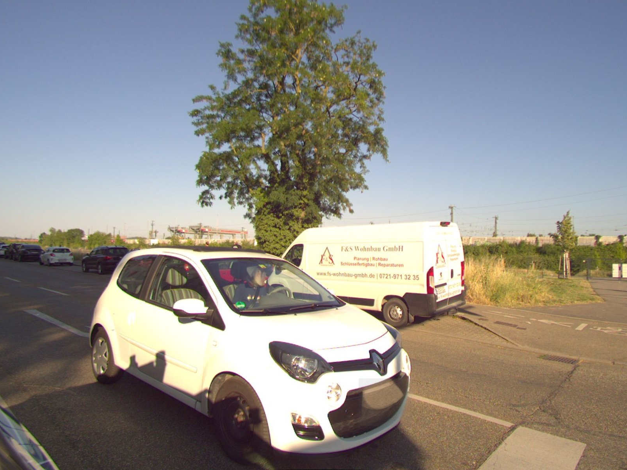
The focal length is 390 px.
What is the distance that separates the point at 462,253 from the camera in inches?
391

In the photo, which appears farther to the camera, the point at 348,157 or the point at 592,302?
the point at 348,157

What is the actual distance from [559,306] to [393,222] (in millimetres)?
7663

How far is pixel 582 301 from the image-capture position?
14505mm

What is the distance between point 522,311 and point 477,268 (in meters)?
2.89

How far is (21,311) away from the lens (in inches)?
352

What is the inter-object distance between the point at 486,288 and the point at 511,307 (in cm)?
101

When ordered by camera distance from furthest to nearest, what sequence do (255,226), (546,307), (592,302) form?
(255,226) → (592,302) → (546,307)

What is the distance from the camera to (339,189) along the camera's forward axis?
21287mm

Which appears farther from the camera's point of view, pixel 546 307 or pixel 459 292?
pixel 546 307

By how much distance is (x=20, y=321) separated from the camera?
760 centimetres

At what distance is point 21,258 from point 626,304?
43.9 m

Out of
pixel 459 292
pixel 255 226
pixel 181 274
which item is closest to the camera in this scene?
pixel 181 274

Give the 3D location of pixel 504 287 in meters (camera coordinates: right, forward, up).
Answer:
(6.36, 12.89, -1.70)

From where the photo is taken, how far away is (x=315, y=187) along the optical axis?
72.6 ft

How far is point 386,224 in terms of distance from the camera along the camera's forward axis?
9886mm

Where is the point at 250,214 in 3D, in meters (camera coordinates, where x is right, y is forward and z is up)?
(-3.87, 24.01, 1.26)

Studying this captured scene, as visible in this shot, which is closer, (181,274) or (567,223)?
(181,274)

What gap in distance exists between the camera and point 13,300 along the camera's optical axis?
1065 centimetres

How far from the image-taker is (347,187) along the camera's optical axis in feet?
67.1

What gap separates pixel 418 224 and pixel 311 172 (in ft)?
48.4

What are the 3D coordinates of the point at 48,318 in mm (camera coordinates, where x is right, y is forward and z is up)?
(-5368, 8042, -1638)

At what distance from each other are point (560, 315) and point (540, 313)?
0.48m
